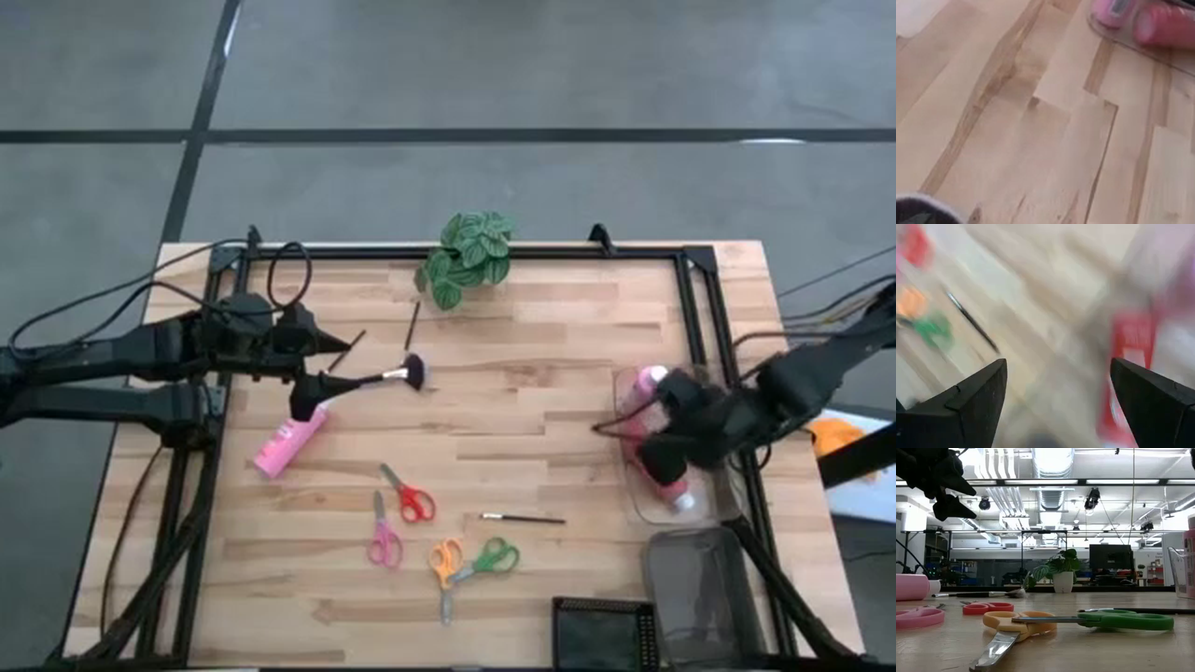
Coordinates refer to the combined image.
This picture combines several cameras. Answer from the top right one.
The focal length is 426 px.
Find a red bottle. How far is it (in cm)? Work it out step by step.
Position in the image: (1182, 28)
Edges: (1187, 50), (1192, 10)
Span in pixels = sqrt((1192 - 1187)^2 + (50 - 10)^2) = 40 px
Actual span: about 5.1 cm
Distance from the camera = focal length * actual span / span in pixels = 426 * 5.1 / 40 = 54.3 cm
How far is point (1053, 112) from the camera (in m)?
0.419
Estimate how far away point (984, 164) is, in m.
0.354
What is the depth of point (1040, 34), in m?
0.490
